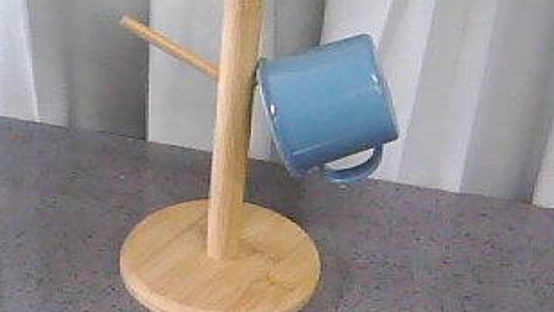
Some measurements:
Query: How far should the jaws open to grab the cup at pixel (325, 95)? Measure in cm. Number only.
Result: 6.7
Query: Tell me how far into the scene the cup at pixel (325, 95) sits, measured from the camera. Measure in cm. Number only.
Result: 49.2
